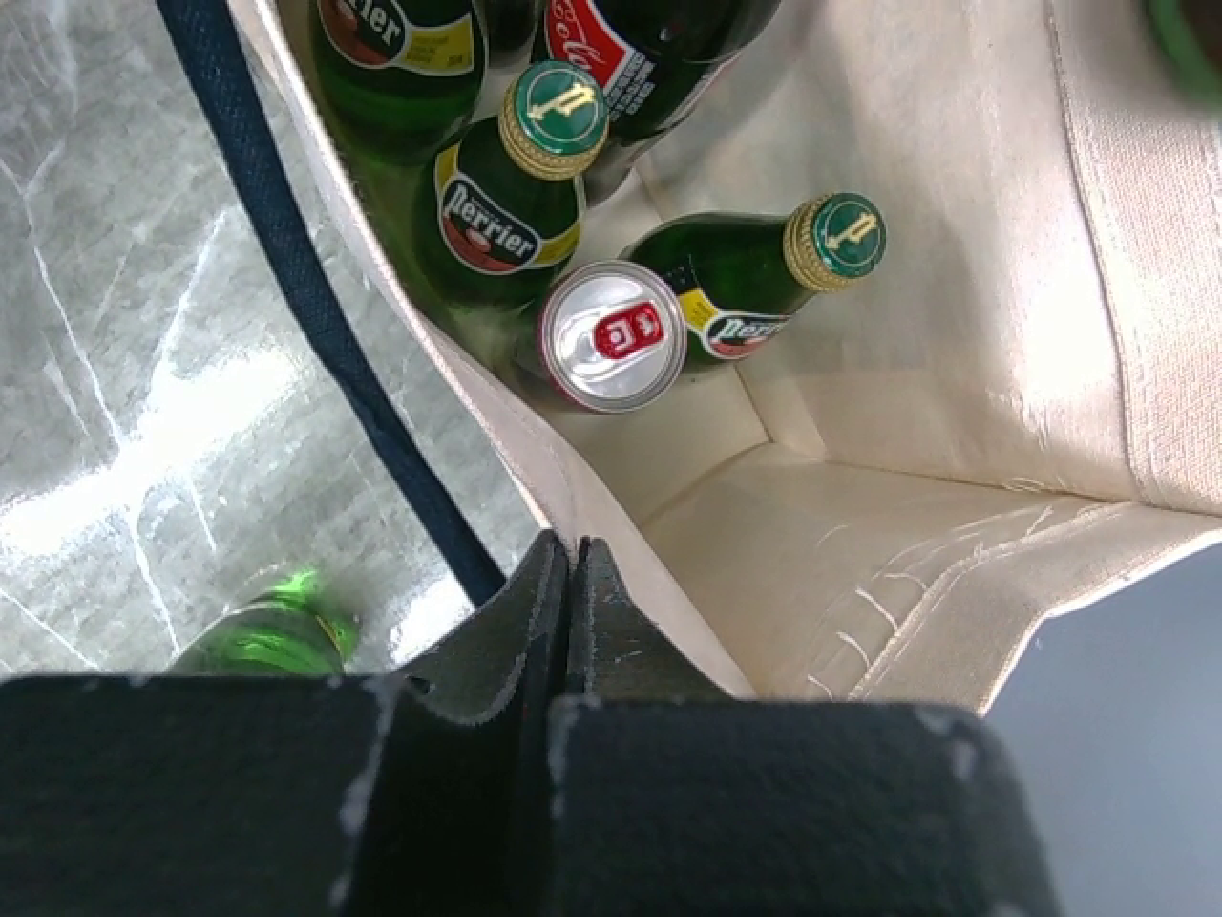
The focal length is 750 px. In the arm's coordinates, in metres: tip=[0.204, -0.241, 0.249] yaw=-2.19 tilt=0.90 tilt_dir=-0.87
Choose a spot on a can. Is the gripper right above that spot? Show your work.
Can: pixel (608, 335)
Spot straight below the gripper: (458, 490)
Error right in the picture ≈ 0.036 m
Error up in the picture ≈ 0.060 m
Picture right, in the arm's axes = (cos(yaw), sin(yaw)) = (cos(-2.19), sin(-2.19)) = (-0.580, -0.814)
Picture up, in the arm's axes = (-sin(yaw), cos(yaw)) = (0.814, -0.580)
Move = error right * picture right + error up * picture up = 0.036 * (-0.580, -0.814) + 0.060 * (0.814, -0.580) = (0.028, -0.064) m
New position = tip + move = (0.204, -0.241) + (0.028, -0.064) = (0.232, -0.305) m
Distance to move = sqrt(0.028^2 + (-0.064)^2) = 0.070 m
Lined up (within 0.02 m)? 0.070 >= 0.02, so no
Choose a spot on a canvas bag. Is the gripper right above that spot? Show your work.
Canvas bag: pixel (974, 440)
Spot straight below the gripper: (458, 490)
Error right in the picture ≈ 0.151 m
Error up in the picture ≈ 0.026 m
Picture right, in the arm's axes = (cos(yaw), sin(yaw)) = (cos(-2.19), sin(-2.19)) = (-0.580, -0.814)
Picture up, in the arm's axes = (-sin(yaw), cos(yaw)) = (0.814, -0.580)
Move = error right * picture right + error up * picture up = 0.151 * (-0.580, -0.814) + 0.026 * (0.814, -0.580) = (-0.066, -0.138) m
New position = tip + move = (0.204, -0.241) + (-0.066, -0.138) = (0.138, -0.379) m
Distance to move = sqrt((-0.066)^2 + (-0.138)^2) = 0.153 m
Lined up (within 0.02 m)? 0.153 >= 0.02, so no
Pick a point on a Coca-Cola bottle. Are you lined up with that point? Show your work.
Coca-Cola bottle: pixel (655, 52)
Spot straight below the gripper: (458, 490)
Error right in the picture ≈ 0.036 m
Error up in the picture ≈ 0.135 m
Picture right, in the arm's axes = (cos(yaw), sin(yaw)) = (cos(-2.19), sin(-2.19)) = (-0.580, -0.814)
Picture up, in the arm's axes = (-sin(yaw), cos(yaw)) = (0.814, -0.580)
Move = error right * picture right + error up * picture up = 0.036 * (-0.580, -0.814) + 0.135 * (0.814, -0.580) = (0.089, -0.108) m
New position = tip + move = (0.204, -0.241) + (0.089, -0.108) = (0.293, -0.349) m
Distance to move = sqrt(0.089^2 + (-0.108)^2) = 0.140 m
Lined up (within 0.02 m)? 0.140 >= 0.02, so no
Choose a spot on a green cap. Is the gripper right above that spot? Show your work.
Green cap: pixel (554, 115)
Spot straight below the gripper: (458, 490)
Error right in the picture ≈ 0.004 m
Error up in the picture ≈ 0.106 m
Picture right, in the arm's axes = (cos(yaw), sin(yaw)) = (cos(-2.19), sin(-2.19)) = (-0.580, -0.814)
Picture up, in the arm's axes = (-sin(yaw), cos(yaw)) = (0.814, -0.580)
Move = error right * picture right + error up * picture up = 0.004 * (-0.580, -0.814) + 0.106 * (0.814, -0.580) = (0.084, -0.065) m
New position = tip + move = (0.204, -0.241) + (0.084, -0.065) = (0.288, -0.306) m
Distance to move = sqrt(0.084^2 + (-0.065)^2) = 0.106 m
Lined up (within 0.02 m)? 0.106 >= 0.02, so no
